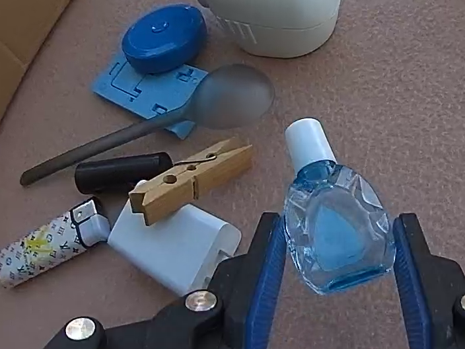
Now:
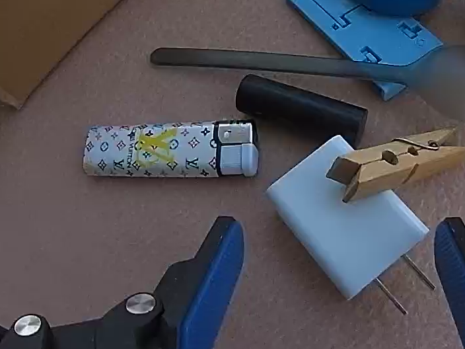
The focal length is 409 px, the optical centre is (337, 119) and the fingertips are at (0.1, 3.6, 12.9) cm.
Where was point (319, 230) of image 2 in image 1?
[148, 256]
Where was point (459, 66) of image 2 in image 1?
[222, 85]
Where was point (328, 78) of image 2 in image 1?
[135, 141]
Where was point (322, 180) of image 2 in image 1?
[138, 218]
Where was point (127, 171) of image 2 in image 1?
[29, 273]
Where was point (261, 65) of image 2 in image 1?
[89, 153]
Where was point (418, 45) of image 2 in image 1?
[192, 84]
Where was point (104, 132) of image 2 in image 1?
[6, 251]
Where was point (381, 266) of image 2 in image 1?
[198, 265]
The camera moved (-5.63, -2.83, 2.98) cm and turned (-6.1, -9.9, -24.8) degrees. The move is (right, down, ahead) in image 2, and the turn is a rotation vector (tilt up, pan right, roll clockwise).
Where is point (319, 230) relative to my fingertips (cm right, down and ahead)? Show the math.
Same point in image 1: (148, 256)
Lens distortion: too large to triangulate
Estimated depth ≈ 12.8 cm
Right of the camera = (x − centre x) × depth ÷ focal length = (319 − 337) × 12.8 ÷ 409 = -0.6 cm
Down from the camera = (y − centre y) × depth ÷ focal length = (230 − 119) × 12.8 ÷ 409 = 3.5 cm
Offset = (right, down, depth) − fingertips = (-0.6, 3.5, 12.8) − (0.1, 3.6, 12.9) = (-0.7, -0.1, -0.1) cm
Is that point where the fingertips would close? yes
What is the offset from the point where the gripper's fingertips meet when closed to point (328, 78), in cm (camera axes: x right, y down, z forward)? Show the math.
Same point in image 1: (135, 141)
Lens distortion: too large to triangulate
Estimated depth ≈ 17.5 cm
Right of the camera = (x − centre x) × depth ÷ focal length = (328 − 337) × 17.5 ÷ 409 = -0.4 cm
Down from the camera = (y − centre y) × depth ÷ focal length = (78 − 119) × 17.5 ÷ 409 = -1.8 cm
Offset = (right, down, depth) − fingertips = (-0.4, -1.8, 17.5) − (0.1, 3.6, 12.9) = (-0.5, -5.4, 4.6) cm
Is that point where the fingertips would close? no
